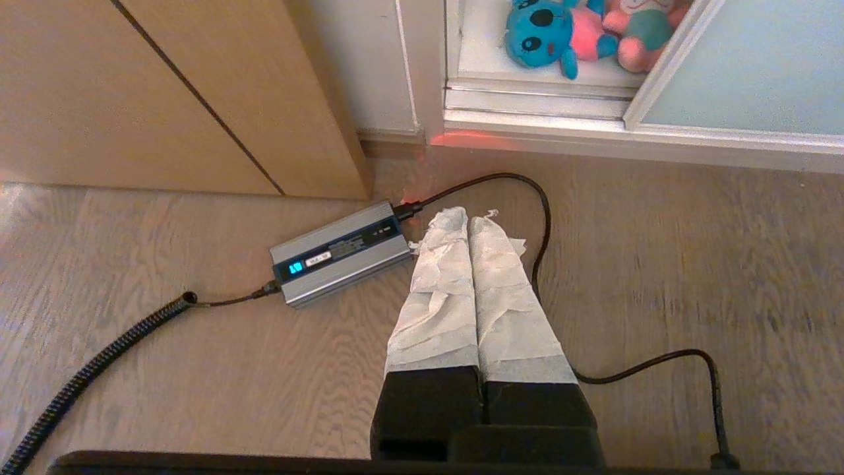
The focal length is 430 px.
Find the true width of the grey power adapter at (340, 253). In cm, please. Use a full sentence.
The real-world width of the grey power adapter at (340, 253) is close to 10.8 centimetres.
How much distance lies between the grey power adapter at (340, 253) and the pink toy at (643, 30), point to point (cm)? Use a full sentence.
The grey power adapter at (340, 253) and the pink toy at (643, 30) sit about 62.5 centimetres from each other.
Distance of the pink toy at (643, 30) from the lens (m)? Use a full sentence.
The estimated depth of the pink toy at (643, 30) from the camera is 0.709 metres.
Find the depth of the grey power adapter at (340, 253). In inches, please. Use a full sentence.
The grey power adapter at (340, 253) has a depth from the camera of 28.3 inches.
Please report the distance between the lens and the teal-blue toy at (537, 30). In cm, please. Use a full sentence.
Measured from the camera, the teal-blue toy at (537, 30) is 71.2 centimetres away.
